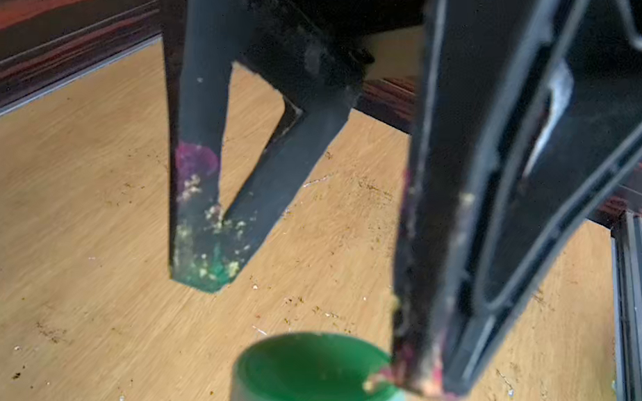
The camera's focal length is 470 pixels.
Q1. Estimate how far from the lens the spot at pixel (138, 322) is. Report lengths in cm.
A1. 38.2 centimetres

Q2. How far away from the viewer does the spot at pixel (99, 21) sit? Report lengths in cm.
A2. 62.1 centimetres

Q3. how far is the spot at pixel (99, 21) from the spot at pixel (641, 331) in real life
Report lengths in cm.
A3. 74.4 centimetres

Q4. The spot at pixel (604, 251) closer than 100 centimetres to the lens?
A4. Yes

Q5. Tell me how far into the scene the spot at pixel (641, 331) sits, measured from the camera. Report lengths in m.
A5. 0.511 metres

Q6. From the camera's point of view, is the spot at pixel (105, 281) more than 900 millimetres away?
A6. No

